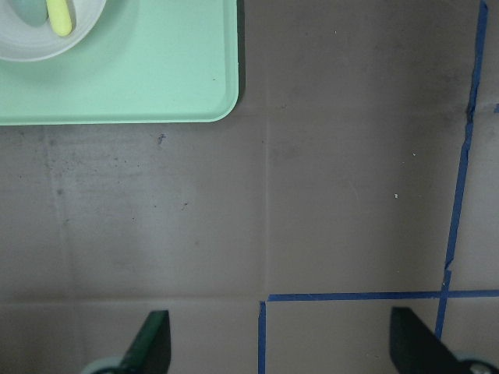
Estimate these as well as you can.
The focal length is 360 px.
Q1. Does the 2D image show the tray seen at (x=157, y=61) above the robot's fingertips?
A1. Yes.

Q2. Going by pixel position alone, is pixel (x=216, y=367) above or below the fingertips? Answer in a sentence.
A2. In the picture, pixel (x=216, y=367) is below the fingertips.

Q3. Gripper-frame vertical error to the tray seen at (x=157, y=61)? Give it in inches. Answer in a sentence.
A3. The TCP, moving up or down in the gripper's own frame to center on the tray seen at (x=157, y=61), needs to go 6.6 in up.

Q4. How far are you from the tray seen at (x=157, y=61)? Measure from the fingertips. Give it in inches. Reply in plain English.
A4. Straight-line range from the fingertips to the tray seen at (x=157, y=61): 12.5 in.

